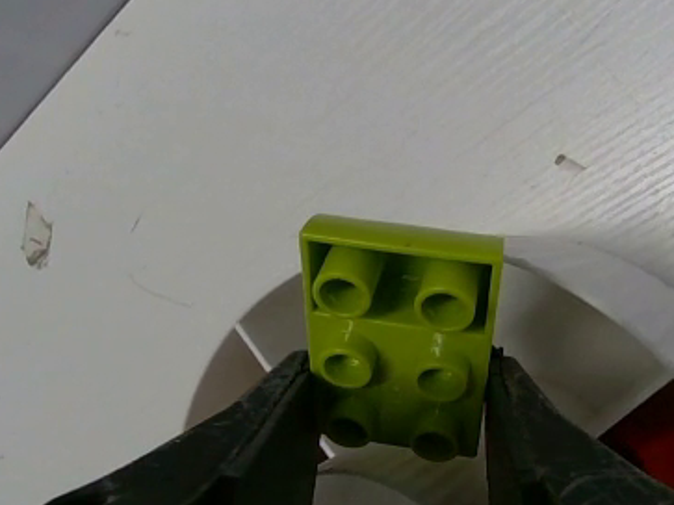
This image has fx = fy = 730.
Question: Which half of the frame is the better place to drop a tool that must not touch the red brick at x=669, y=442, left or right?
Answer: left

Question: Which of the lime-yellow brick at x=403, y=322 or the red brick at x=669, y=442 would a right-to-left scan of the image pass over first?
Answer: the red brick

